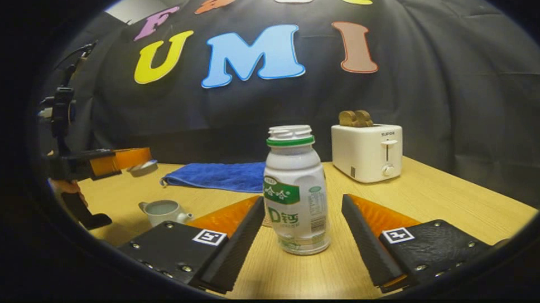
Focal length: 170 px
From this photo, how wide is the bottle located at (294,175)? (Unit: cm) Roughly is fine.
Looks like 6 cm.
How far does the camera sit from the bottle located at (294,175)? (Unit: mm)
The depth is 141 mm.
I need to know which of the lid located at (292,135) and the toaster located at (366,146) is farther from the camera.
The toaster is more distant.
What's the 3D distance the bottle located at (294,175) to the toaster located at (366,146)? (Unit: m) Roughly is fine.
0.24 m or so.
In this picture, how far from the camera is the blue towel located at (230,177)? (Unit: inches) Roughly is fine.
The blue towel located at (230,177) sits about 16 in away.
